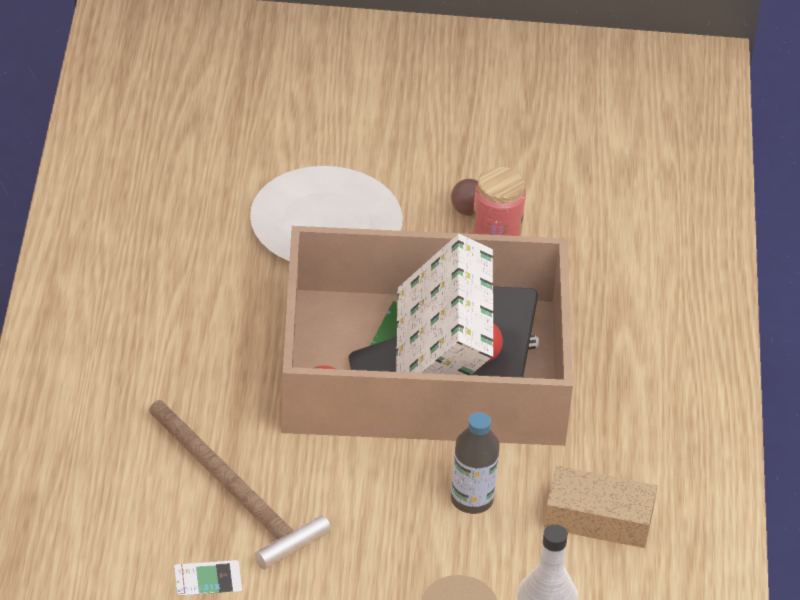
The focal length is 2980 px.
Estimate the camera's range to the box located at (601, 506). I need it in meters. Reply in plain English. The camera is 4.05 meters from the box located at (601, 506).
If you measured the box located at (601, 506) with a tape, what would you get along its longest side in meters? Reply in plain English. I make the box located at (601, 506) about 0.14 meters.
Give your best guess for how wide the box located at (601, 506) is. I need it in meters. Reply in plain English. Around 0.09 meters across.
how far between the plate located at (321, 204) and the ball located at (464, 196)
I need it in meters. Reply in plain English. They're about 0.22 meters apart.
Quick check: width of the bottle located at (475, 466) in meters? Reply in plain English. About 0.06 meters across.
